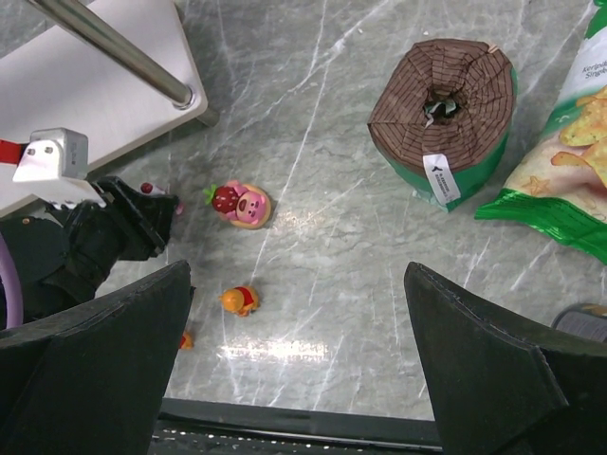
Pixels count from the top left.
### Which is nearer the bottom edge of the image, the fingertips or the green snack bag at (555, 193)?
The fingertips.

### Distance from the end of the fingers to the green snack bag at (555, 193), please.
0.277 metres.

